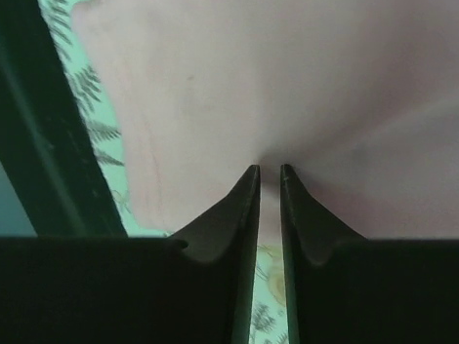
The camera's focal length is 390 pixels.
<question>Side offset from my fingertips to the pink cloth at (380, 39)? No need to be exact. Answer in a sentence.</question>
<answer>In the left-right direction, the pink cloth is displaced from the claw by 0.03 meters right.</answer>
